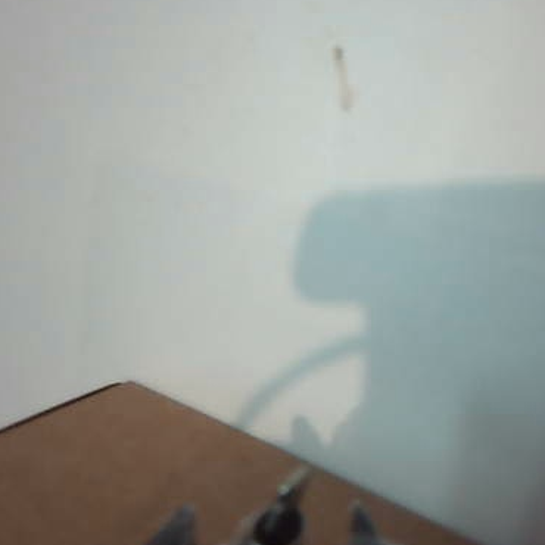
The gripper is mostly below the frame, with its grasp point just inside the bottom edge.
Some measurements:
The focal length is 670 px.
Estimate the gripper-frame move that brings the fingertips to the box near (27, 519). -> 4.7cm left, 2.0cm down, 1.9cm forward
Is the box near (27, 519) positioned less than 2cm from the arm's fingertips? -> Nope
